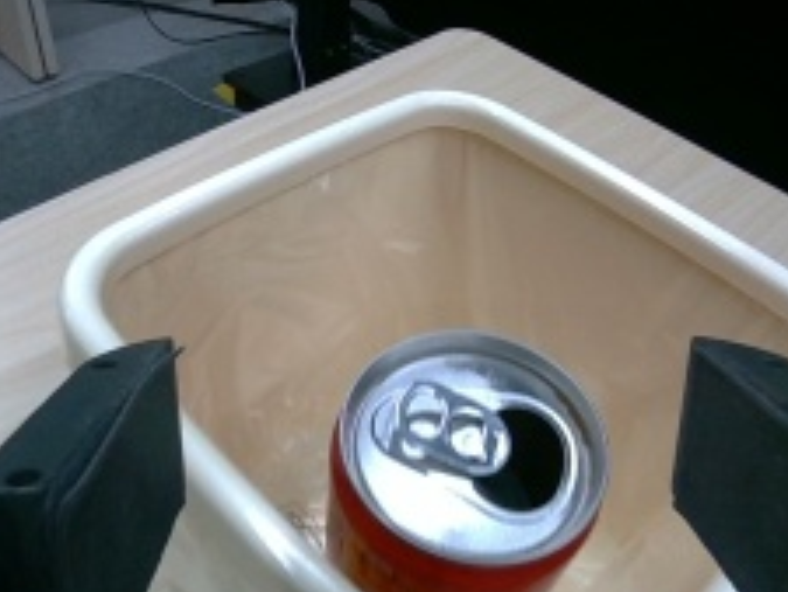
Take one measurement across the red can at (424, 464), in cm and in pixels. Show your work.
Physical size ≈ 5.2 cm
Endpoints: (345, 409), (566, 564)
Size in pixels = √((566 - 345)² + (564 - 409)²) = 270 px
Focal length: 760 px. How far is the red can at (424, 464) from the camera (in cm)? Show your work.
Distance = focal length · physical size / size in pixels = 760 · 5.2 / 270 = 14.6 cm
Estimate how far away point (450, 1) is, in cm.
130.5
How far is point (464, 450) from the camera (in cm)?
15.1
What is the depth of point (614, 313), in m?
0.247
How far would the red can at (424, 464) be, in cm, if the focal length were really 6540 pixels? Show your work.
Distance = focal length · physical size / size in pixels = 6540 · 5.2 / 270 = 126.0 cm
